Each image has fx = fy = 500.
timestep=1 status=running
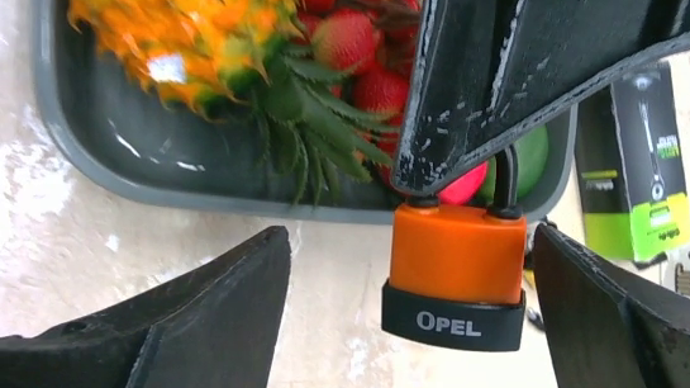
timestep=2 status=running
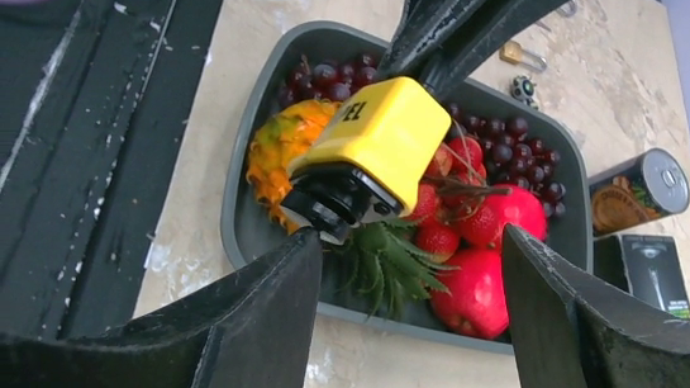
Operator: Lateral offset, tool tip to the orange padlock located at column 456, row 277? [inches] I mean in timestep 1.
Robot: right 0.5
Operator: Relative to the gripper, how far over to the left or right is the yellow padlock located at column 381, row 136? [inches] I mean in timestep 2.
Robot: left 0.3
